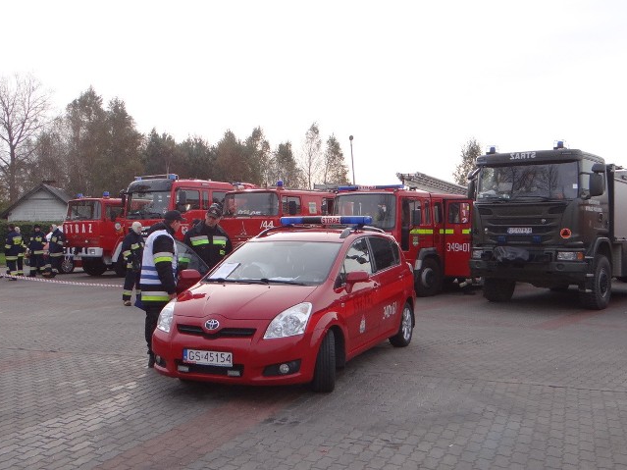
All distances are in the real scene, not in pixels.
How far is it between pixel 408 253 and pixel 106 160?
51681 mm

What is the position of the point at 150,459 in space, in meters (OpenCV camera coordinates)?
(-1.15, 1.59, 4.72)

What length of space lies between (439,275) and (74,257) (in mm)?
13023

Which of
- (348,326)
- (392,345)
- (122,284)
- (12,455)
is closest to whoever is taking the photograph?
(12,455)

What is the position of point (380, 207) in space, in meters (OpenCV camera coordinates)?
(1.48, -0.61, 14.47)

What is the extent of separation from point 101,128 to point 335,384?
62953 mm

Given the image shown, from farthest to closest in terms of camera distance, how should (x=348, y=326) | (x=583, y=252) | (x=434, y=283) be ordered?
(x=434, y=283) > (x=583, y=252) > (x=348, y=326)

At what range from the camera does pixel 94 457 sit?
479 centimetres

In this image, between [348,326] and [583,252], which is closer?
[348,326]

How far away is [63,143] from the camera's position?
69473 mm

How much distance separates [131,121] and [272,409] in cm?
6490

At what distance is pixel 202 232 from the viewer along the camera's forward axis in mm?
9638

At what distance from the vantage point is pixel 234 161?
2215 inches

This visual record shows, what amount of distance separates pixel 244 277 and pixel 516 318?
6.69 metres

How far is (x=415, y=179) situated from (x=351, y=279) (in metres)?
12.3

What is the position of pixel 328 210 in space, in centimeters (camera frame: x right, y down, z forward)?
(38, -63, 1686)

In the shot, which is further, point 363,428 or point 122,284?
point 122,284

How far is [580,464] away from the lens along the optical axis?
4497 millimetres

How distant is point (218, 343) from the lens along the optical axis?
19.6ft

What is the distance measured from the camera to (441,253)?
52.4 feet

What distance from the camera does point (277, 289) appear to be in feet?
21.4

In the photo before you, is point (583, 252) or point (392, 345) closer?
point (392, 345)

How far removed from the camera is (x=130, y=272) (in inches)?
563
